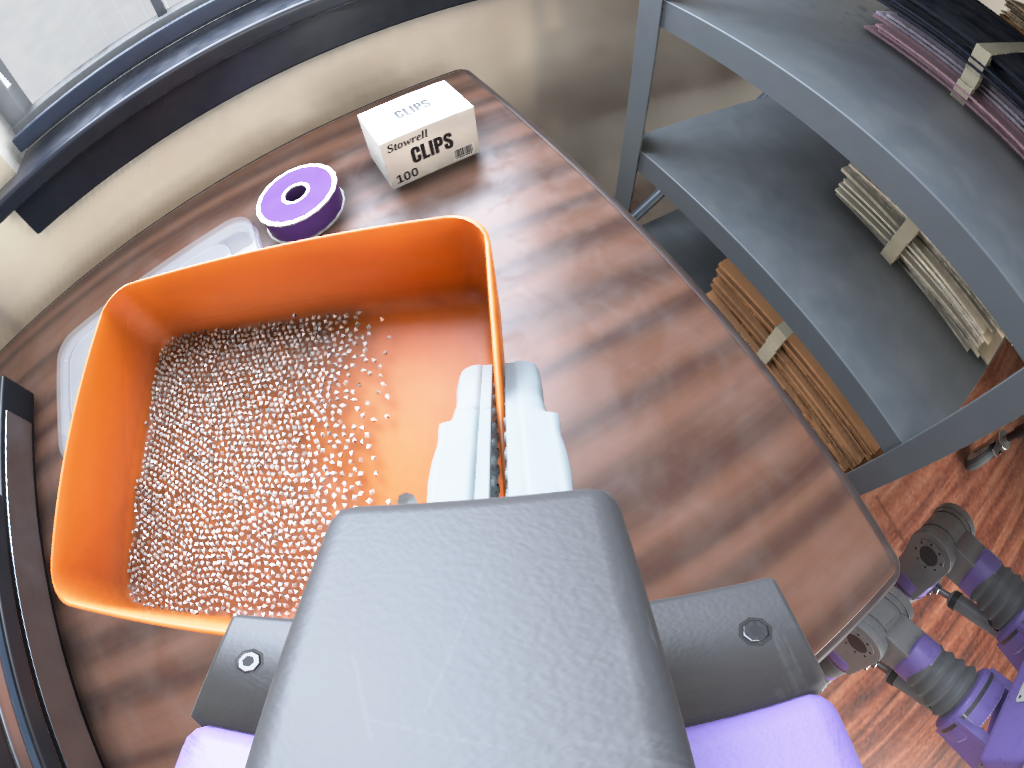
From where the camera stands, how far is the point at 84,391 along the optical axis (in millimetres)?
154

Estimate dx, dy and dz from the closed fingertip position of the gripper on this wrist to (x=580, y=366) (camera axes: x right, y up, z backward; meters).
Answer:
(0.055, 0.014, -0.199)

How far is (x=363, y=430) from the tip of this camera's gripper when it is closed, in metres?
0.060

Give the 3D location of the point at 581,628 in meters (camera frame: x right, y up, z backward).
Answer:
(0.005, -0.019, -0.034)

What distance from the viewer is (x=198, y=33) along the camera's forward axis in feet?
1.296

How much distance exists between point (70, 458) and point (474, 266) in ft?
0.617

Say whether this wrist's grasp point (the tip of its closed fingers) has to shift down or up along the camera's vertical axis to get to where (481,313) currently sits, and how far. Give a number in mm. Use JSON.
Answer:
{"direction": "up", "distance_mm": 30}

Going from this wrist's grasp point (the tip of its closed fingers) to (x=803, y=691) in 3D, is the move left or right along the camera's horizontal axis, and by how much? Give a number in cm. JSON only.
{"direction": "right", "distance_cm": 3.8}

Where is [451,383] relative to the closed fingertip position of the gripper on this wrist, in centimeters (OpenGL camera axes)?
(-2.0, 0.1, -2.5)

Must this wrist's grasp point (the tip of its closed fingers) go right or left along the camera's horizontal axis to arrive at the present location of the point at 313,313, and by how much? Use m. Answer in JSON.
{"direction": "left", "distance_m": 0.086}

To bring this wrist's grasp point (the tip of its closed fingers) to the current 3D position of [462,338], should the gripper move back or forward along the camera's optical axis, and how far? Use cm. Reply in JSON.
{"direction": "forward", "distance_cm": 3.3}

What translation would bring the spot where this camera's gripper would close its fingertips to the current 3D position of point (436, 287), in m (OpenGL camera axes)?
(-0.028, 0.042, -0.037)

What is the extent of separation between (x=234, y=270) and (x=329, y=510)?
10.5 cm

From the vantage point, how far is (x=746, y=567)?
297 millimetres

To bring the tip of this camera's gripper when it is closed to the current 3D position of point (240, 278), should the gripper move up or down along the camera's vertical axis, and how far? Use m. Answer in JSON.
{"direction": "up", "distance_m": 0.045}

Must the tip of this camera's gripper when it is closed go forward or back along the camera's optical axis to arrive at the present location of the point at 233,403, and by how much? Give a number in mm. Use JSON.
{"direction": "forward", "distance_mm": 24}

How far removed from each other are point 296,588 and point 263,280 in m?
0.125

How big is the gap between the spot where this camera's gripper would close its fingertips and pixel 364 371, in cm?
6.3

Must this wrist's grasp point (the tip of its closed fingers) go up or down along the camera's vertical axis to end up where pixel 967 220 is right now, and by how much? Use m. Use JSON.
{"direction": "up", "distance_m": 0.109}

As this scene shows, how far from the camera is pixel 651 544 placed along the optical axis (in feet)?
1.017
